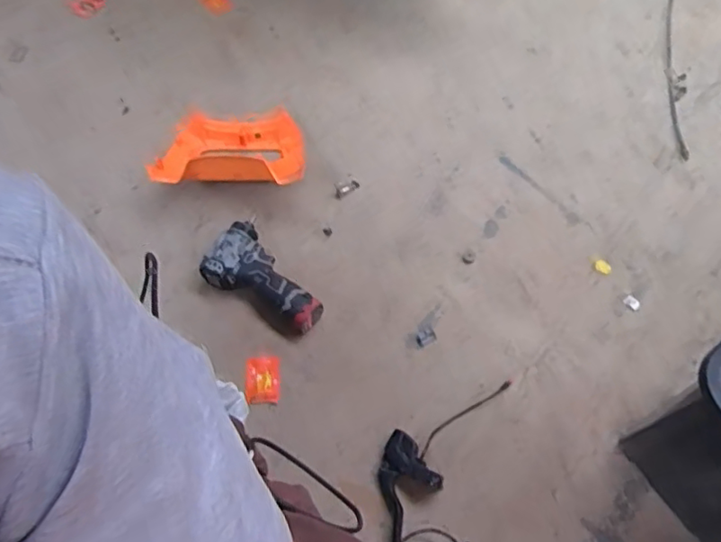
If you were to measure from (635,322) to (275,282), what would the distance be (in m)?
0.543

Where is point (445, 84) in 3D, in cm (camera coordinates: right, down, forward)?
(15.7, -34.5, 108.0)

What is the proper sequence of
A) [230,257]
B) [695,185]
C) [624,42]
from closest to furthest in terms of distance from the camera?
[230,257] < [695,185] < [624,42]

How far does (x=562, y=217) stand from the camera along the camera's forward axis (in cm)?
96.7

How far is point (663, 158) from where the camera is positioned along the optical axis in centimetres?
102.1

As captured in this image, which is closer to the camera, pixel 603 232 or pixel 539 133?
pixel 603 232

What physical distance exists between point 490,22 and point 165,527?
1146 millimetres

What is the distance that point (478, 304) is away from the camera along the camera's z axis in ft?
2.939

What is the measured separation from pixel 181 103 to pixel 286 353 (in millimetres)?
529

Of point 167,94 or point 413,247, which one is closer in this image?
point 413,247

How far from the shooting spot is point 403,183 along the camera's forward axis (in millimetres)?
1006

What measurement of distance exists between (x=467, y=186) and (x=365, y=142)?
0.200 meters

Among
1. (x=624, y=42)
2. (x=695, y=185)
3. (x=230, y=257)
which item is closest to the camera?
(x=230, y=257)

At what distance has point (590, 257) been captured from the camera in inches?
36.45

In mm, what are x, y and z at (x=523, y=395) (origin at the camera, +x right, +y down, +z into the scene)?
(230, 175, 823)

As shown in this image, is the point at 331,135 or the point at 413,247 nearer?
the point at 413,247

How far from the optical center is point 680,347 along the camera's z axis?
86.5cm

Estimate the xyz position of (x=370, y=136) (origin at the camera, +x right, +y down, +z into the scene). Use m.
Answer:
(0.019, -0.241, 1.050)

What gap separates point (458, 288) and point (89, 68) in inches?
32.27

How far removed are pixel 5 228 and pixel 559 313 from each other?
0.828m

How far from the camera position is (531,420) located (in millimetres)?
807

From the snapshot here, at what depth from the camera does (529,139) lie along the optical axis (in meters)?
1.040

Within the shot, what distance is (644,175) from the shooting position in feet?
3.280
